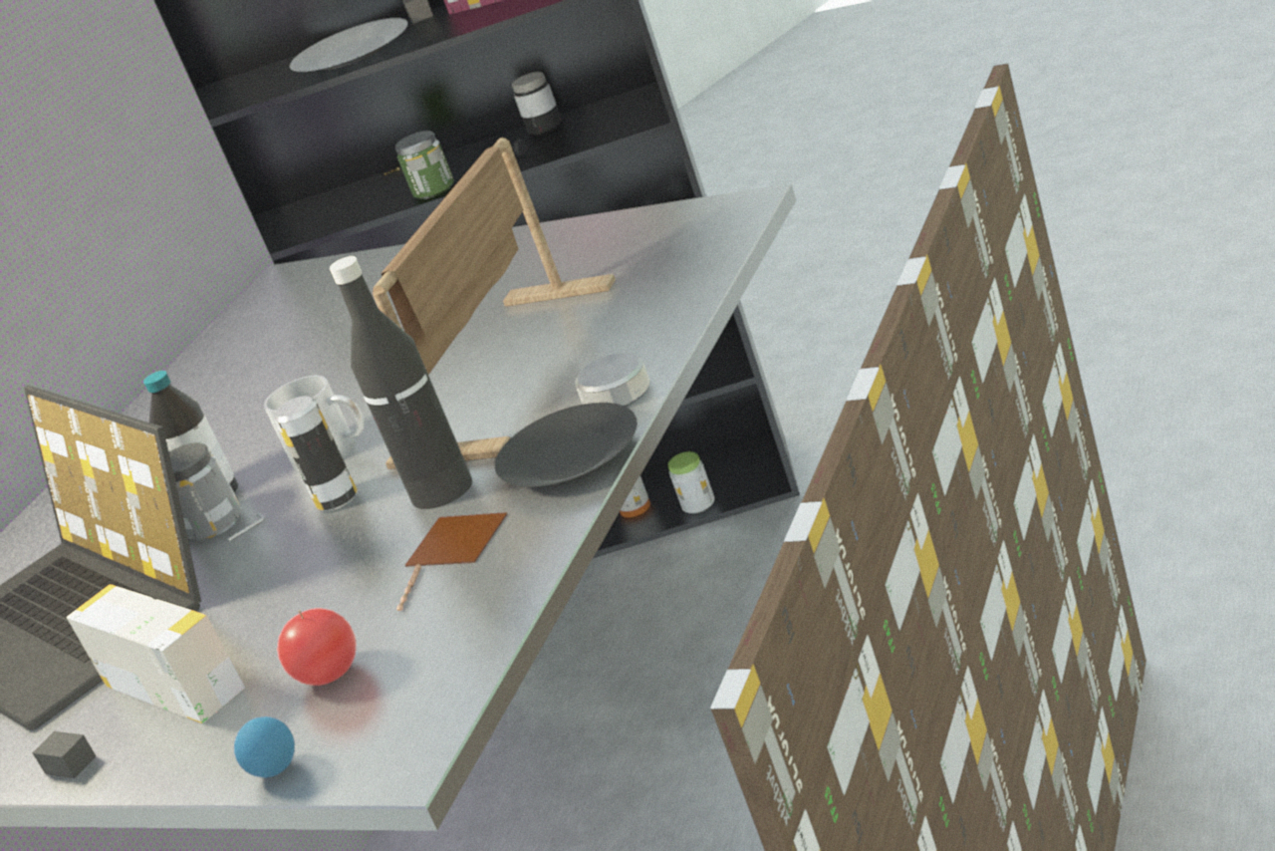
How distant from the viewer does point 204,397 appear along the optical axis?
2582mm

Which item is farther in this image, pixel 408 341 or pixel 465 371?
pixel 465 371

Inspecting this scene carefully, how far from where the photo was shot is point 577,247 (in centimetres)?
262.0

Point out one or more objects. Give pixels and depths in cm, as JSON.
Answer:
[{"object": "bottle", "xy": [401, 398], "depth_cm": 201.4}]

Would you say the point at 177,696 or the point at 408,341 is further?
the point at 408,341

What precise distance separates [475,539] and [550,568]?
0.13 meters

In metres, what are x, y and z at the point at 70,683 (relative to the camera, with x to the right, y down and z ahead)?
(-0.616, 0.280, 1.977)

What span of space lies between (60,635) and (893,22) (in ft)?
14.19

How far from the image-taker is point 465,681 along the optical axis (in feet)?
5.78

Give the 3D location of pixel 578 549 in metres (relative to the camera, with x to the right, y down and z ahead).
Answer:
(-0.062, 0.130, 1.908)

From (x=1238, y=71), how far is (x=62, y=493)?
344.9cm

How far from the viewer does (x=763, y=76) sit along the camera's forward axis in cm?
579.3

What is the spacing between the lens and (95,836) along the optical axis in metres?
2.51

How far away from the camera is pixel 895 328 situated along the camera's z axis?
185.2 centimetres

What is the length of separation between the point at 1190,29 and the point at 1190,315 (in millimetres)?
1613

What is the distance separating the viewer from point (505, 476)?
205.0 centimetres

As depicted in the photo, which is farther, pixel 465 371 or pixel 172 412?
pixel 465 371

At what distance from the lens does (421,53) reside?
10.268ft
